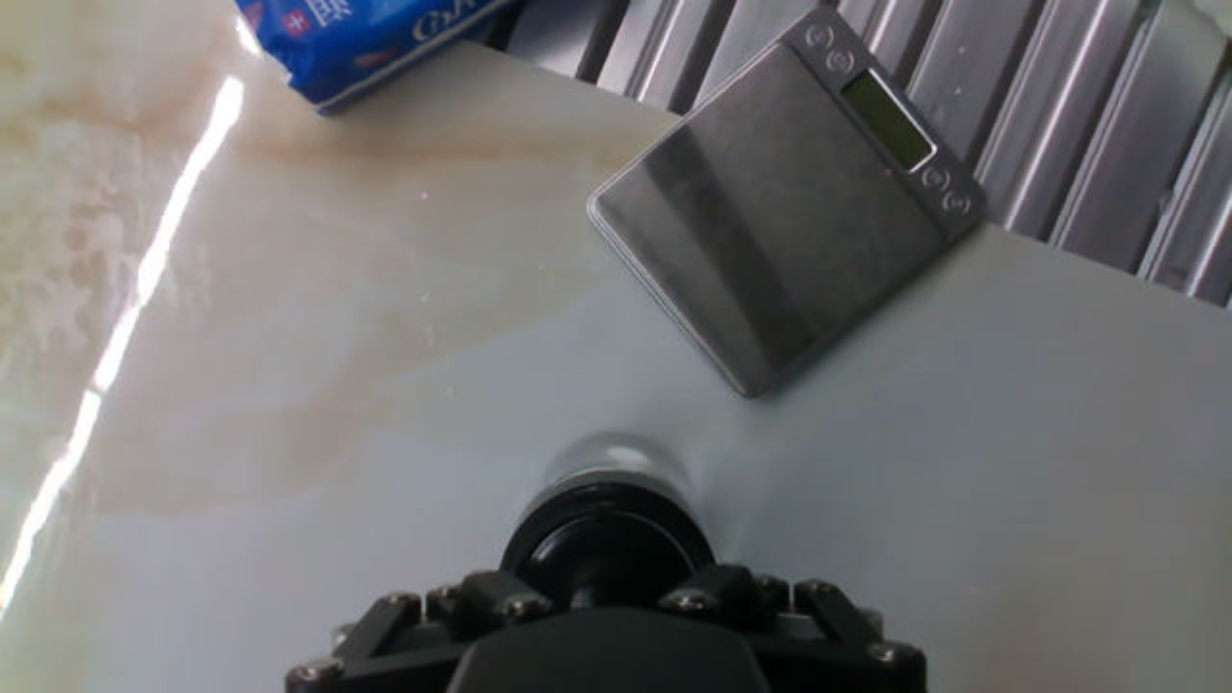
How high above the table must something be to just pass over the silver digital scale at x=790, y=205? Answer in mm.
16 mm.
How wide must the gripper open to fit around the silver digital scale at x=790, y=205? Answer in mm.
126 mm.
